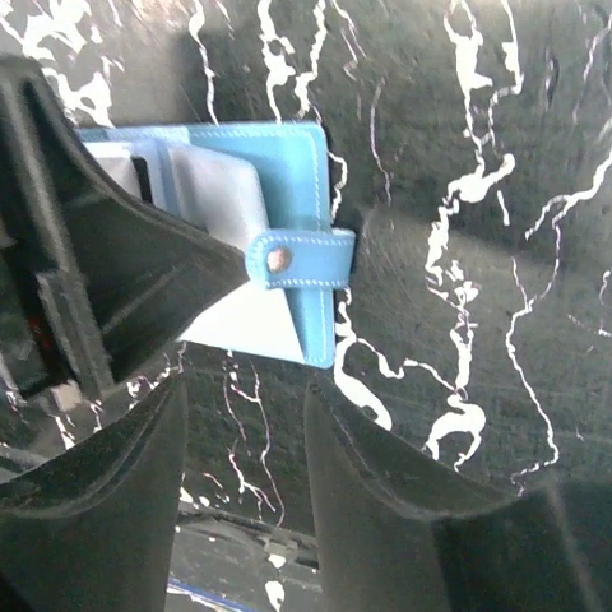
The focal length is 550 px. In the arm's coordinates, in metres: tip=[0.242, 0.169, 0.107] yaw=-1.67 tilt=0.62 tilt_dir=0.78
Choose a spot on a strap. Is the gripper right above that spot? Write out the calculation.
Strap: pixel (306, 259)
Going straight down, the gripper lands at: (353, 265)
Error right in the image ~ -0.015 m
Error up in the image ~ 0.006 m
Image right, in the arm's axes = (cos(yaw), sin(yaw)) = (cos(-1.67), sin(-1.67)) = (-0.099, -0.995)
Image up, in the arm's axes = (-sin(yaw), cos(yaw)) = (0.995, -0.099)
Move = error right * image right + error up * image up = -0.015 * (-0.099, -0.995) + 0.006 * (0.995, -0.099) = (0.007, 0.014) m
Target = tip + move = (0.242, 0.169) + (0.007, 0.014) = (0.249, 0.183) m
Distance to move = sqrt(0.007**2 + 0.014**2) = 0.016 m
Lined up (within 0.02 m)? 0.016 < 0.02, so yes
